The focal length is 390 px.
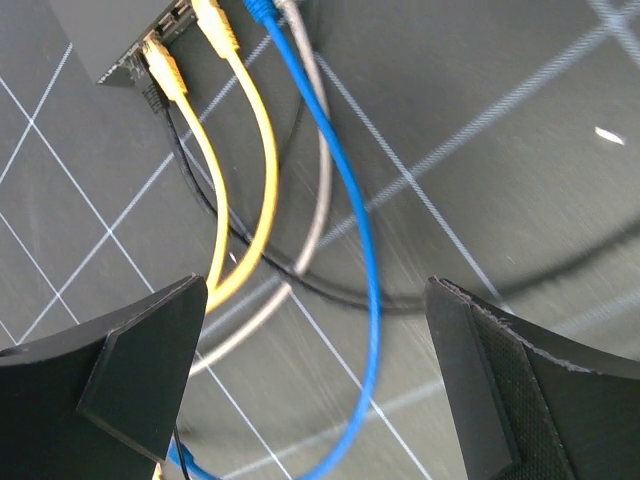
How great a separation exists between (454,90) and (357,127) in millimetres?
51

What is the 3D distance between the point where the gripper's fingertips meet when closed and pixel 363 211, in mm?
74

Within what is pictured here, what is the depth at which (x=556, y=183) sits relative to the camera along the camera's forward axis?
0.594 feet

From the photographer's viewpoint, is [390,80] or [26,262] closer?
[390,80]

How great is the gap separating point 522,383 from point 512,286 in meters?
0.132

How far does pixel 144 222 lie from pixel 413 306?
0.200 metres

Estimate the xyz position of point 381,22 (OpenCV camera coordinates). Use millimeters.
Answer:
(30, -107, 192)

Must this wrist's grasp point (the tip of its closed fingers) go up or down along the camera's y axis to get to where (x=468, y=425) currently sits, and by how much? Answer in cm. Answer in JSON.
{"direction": "down", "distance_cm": 3.5}

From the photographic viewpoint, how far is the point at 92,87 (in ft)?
0.895

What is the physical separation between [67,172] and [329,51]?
23.2cm

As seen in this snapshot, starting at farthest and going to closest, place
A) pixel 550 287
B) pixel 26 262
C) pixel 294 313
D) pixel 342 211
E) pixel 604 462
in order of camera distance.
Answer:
pixel 26 262
pixel 294 313
pixel 342 211
pixel 550 287
pixel 604 462

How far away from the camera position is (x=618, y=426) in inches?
2.19

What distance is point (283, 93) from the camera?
8.67 inches

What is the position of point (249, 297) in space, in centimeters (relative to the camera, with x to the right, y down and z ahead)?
(-4.9, 4.0, 26.7)

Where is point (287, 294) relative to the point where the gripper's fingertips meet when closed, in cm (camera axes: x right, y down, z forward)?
(-1.9, 1.8, 10.6)

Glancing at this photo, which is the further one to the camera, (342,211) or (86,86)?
(86,86)

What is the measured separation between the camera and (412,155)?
0.202 meters

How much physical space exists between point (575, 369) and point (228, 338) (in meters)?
0.251

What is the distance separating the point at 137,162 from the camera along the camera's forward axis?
275mm

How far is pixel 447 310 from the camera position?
0.425ft

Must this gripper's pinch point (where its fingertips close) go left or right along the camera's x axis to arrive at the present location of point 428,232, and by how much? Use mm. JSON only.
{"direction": "right", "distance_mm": 60}

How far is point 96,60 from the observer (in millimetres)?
235

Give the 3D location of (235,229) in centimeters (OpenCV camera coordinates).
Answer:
(-5.6, -0.7, 25.7)

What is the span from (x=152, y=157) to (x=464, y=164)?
0.664 ft

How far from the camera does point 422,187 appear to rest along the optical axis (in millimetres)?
205

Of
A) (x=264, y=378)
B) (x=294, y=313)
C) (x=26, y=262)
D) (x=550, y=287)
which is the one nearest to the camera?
(x=550, y=287)

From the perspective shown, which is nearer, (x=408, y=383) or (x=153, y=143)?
(x=408, y=383)
